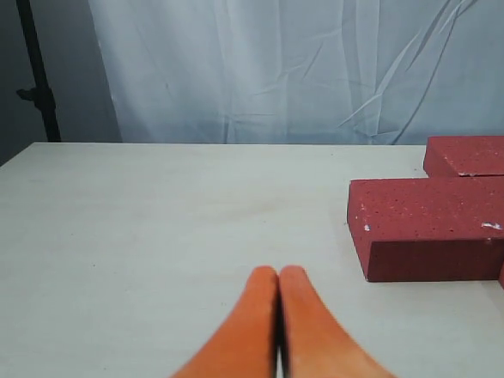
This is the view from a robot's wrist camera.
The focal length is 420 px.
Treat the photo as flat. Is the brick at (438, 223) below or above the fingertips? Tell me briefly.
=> The brick at (438, 223) appears above the fingertips in the photo.
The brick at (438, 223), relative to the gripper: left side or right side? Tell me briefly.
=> That's right.
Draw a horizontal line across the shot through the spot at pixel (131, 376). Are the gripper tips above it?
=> Yes.
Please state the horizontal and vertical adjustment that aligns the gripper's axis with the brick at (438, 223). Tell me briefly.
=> Move 155 mm right and 103 mm down.
